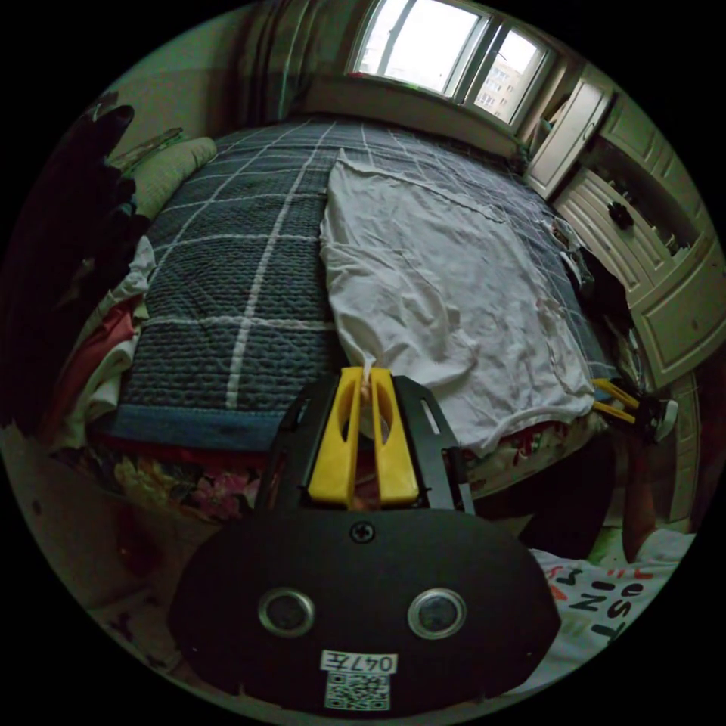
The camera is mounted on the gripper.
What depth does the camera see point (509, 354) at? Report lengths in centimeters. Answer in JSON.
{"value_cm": 29.9}
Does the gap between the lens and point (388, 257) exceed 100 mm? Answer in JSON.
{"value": true}
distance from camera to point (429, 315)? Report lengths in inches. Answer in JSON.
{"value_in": 10.8}
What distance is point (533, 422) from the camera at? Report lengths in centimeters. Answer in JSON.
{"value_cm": 26.0}
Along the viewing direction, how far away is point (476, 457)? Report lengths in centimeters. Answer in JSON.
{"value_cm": 23.2}
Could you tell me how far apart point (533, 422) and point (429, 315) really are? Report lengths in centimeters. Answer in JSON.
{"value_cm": 22.7}
